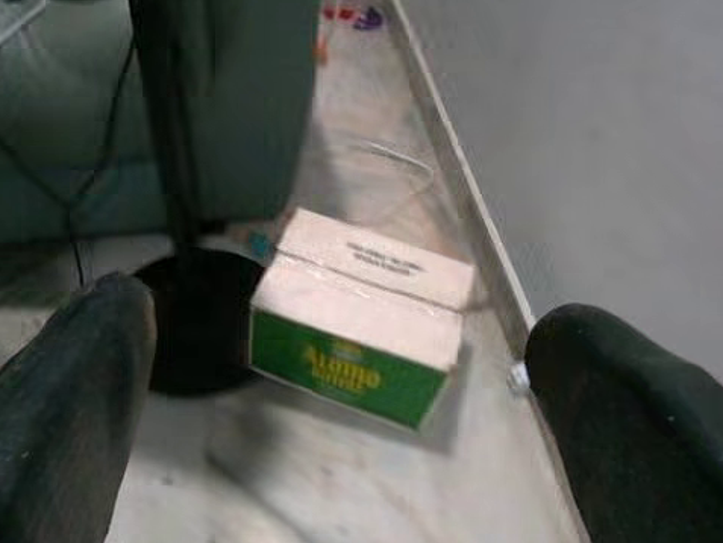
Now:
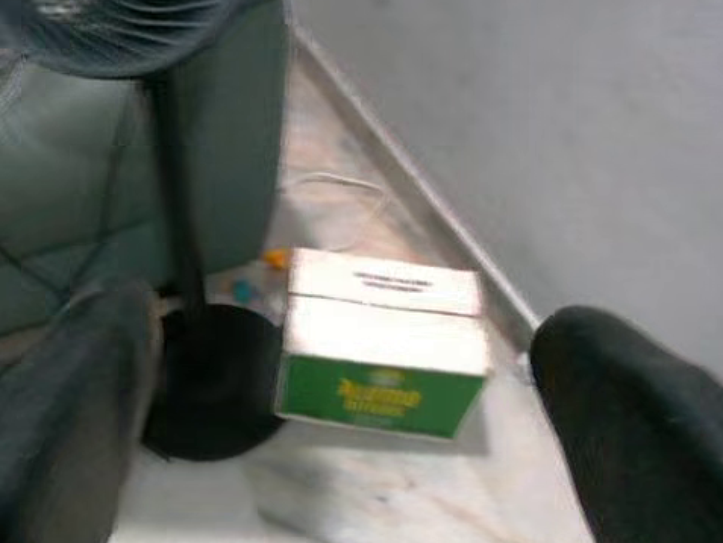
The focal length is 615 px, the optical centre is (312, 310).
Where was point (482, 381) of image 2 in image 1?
[445, 377]
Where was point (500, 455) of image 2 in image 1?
[461, 458]
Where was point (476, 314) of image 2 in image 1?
[461, 309]
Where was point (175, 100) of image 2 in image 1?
[163, 36]
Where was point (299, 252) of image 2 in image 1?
[300, 213]
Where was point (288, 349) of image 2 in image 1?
[256, 304]
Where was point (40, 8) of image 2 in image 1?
out of view
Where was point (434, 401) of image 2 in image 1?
[394, 386]
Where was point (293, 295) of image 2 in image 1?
[278, 252]
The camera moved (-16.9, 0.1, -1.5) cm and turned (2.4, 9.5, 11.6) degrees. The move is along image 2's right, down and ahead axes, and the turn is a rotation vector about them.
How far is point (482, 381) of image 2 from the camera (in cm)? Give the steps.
In image 1: (445, 377)
Lens distortion: small
With the camera's turn undone = (445, 377) rotated by (-2.4, -9.5, -11.6) degrees = (355, 384)
Shift in x = 355 - 482 = -127 px
Pixels from centre = 355 - 312 = 43 px
Depth = (focal length * move right - pixels from centre * move ahead) / shift = (615 * (-16.9) - 43 * (-1.5)) / (-127) = (-10393.5 - (-64.5)) / (-127) = -10329 / (-127) = 81.3 cm
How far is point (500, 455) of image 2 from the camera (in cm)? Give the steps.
In image 1: (461, 458)
Lens distortion: small
With the camera's turn undone = (461, 458) rotated by (-2.4, -9.5, -11.6) degrees = (386, 458)
Shift in x = 386 - 500 = -114 px
Pixels from centre = 386 - 312 = 74 px
Depth = (focal length * move right - pixels from centre * move ahead) / shift = (615 * (-16.9) - 74 * (-1.5)) / (-114) = (-10393.5 - (-111)) / (-114) = -10282.5 / (-114) = 90.2 cm
